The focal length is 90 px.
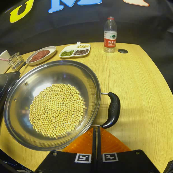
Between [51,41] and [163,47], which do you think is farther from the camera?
[51,41]

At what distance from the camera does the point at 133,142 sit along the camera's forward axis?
5.72 inches

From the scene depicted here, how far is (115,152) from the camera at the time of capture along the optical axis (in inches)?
2.37

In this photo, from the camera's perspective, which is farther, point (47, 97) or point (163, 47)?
point (163, 47)

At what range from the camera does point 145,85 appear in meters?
0.250

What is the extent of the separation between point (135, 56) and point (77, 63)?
313 mm

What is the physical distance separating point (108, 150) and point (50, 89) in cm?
25.0

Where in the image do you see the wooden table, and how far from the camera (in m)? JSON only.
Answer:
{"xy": [147, 101], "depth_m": 0.210}

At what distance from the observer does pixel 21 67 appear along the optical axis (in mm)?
408

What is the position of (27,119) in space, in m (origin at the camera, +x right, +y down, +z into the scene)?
(-0.176, 0.103, 0.205)

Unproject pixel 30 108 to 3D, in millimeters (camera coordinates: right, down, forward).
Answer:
(-169, 73, 229)

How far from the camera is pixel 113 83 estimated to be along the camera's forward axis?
0.902ft

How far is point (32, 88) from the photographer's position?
0.877ft

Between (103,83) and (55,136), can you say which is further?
(103,83)

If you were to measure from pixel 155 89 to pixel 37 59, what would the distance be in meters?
0.587

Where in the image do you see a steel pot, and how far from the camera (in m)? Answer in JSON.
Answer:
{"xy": [26, 96], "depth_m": 0.251}

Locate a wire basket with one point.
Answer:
[16,60]

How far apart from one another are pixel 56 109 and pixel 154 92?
0.293 m

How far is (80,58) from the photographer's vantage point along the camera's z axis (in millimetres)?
414

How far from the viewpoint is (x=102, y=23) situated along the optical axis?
41.8cm

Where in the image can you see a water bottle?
(110, 35)
